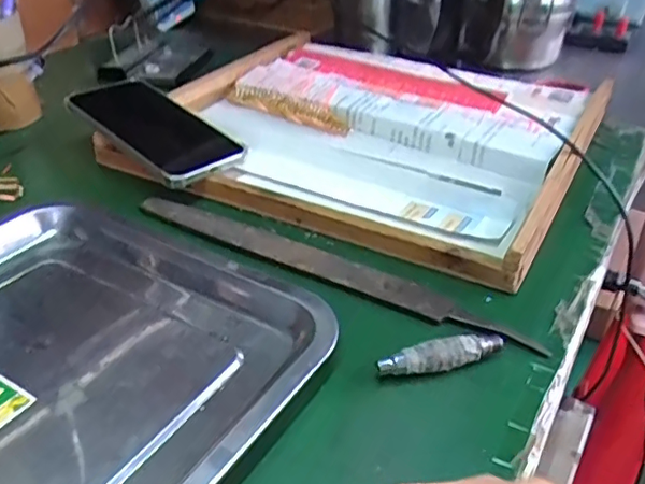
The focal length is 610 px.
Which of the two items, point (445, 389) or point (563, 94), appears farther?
point (563, 94)

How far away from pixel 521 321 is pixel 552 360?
0.115 feet

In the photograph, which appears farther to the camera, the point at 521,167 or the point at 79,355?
the point at 521,167

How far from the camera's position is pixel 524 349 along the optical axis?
1.121ft

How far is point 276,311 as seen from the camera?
35.4 cm

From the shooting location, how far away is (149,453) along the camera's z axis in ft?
0.934

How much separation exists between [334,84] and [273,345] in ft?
1.199

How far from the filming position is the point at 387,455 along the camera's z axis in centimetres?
28.7

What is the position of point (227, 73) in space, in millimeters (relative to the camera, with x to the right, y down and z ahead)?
(-104, -184, 665)

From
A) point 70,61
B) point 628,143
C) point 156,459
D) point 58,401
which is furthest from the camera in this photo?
point 70,61

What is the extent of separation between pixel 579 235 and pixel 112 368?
1.101 feet

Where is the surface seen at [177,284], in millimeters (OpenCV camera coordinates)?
(-92, 27, 387)

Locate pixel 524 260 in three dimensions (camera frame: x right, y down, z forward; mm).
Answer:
(125, 12, 377)

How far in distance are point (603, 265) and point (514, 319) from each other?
0.335ft

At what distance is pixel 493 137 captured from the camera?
1.730 feet

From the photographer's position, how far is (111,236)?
42.5 centimetres

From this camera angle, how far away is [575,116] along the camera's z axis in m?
0.567

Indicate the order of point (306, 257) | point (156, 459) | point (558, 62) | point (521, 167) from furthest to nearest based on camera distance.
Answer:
point (558, 62), point (521, 167), point (306, 257), point (156, 459)

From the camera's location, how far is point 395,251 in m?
0.417

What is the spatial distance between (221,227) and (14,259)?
0.140 meters

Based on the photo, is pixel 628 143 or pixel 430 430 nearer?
pixel 430 430

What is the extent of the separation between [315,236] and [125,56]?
0.427 meters

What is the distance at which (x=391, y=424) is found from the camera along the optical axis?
0.301m
